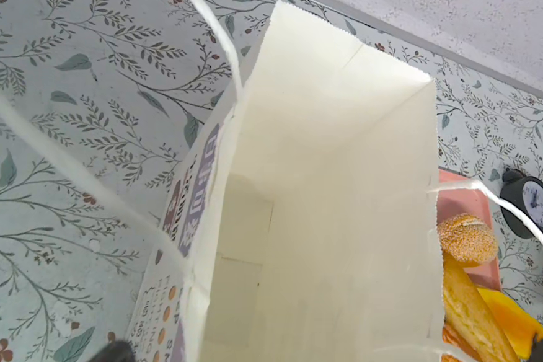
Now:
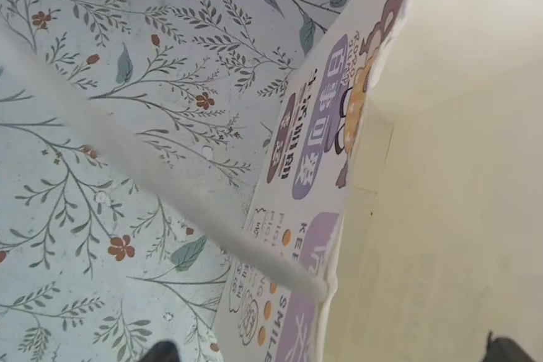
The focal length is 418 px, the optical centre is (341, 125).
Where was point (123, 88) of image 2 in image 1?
[5, 192]
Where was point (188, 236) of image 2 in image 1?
[74, 330]
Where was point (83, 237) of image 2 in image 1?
out of view
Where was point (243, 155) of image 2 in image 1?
[131, 243]
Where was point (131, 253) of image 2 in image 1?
[8, 357]
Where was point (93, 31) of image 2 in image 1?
out of view
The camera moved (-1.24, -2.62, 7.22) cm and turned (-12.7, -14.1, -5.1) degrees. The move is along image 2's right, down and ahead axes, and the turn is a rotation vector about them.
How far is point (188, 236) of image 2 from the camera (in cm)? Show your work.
Same point in image 1: (74, 330)
Lens distortion: small, but non-square pixels can throw off triangulation
Depth by eye ≈ 34.0 cm
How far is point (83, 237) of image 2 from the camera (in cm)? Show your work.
Same point in image 1: out of view, so can't triangulate
Depth by eye ≈ 31.8 cm
